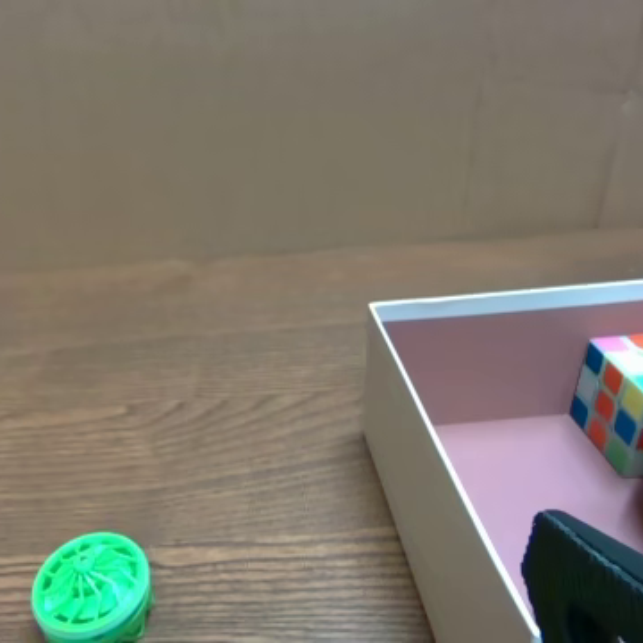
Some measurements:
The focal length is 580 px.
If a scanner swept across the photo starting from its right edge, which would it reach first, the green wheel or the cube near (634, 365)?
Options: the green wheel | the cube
the cube

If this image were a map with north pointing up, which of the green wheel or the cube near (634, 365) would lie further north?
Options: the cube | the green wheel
the cube

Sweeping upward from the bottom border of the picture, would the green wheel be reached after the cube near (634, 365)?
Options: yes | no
no

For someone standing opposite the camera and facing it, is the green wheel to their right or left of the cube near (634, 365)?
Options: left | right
right

